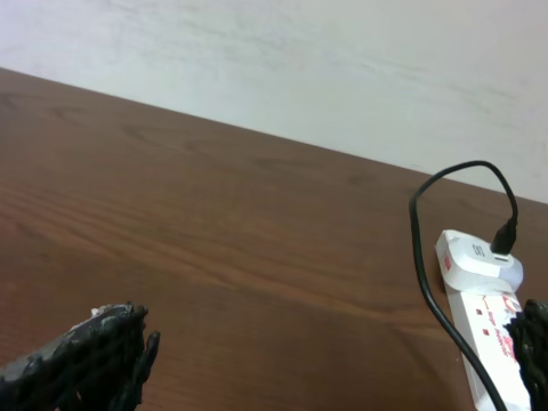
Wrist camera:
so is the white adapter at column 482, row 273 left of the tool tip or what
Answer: No.
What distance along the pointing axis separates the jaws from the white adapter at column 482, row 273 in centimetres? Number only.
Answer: 19.9
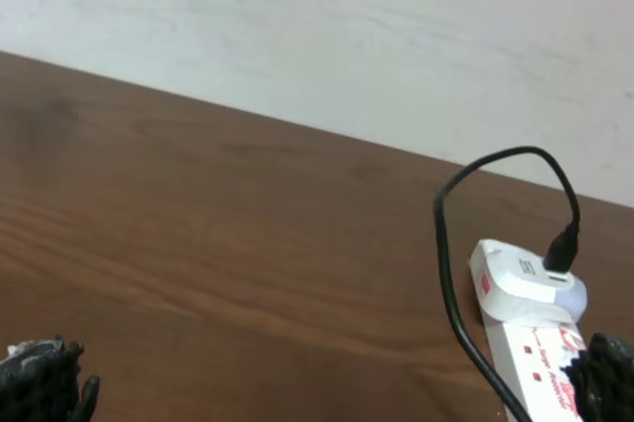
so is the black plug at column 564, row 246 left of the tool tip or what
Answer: No.
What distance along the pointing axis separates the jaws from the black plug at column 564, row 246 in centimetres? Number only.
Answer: 22.1
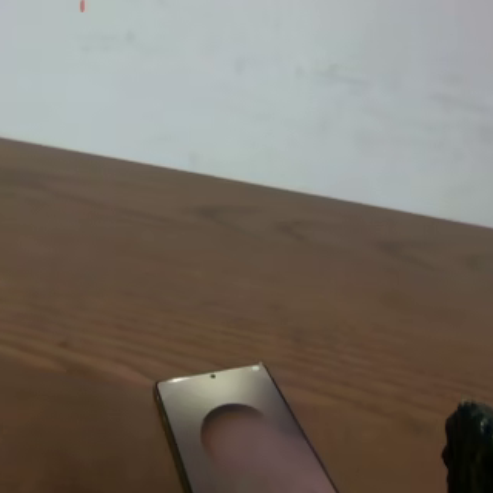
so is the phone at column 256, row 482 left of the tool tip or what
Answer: No.
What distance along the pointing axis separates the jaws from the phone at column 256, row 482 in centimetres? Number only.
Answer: 11.7
